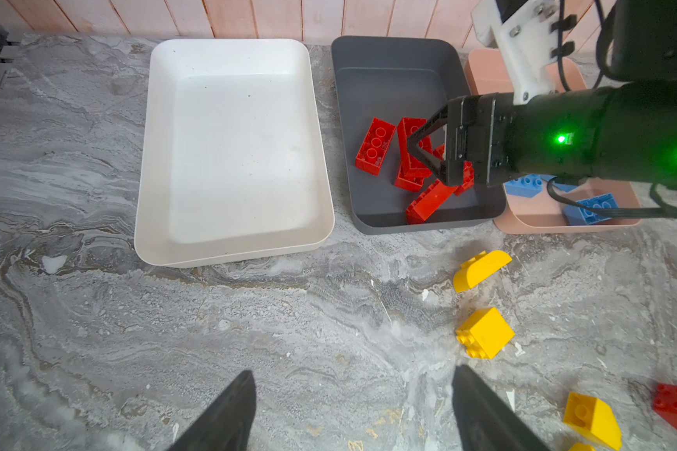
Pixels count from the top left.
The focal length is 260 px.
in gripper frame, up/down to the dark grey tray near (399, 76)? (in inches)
4.2 up

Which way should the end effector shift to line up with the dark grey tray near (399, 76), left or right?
right

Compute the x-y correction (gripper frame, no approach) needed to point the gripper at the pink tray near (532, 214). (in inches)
9.6 to the right, 2.0 down

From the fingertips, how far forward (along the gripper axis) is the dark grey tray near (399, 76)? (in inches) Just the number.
15.7

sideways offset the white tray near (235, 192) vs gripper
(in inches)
5.4 to the left

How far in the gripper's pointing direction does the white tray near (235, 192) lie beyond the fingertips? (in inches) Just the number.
9.3

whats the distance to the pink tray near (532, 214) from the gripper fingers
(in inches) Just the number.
14.2

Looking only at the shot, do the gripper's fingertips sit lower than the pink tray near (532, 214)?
yes

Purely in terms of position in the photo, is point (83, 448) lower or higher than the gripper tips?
lower

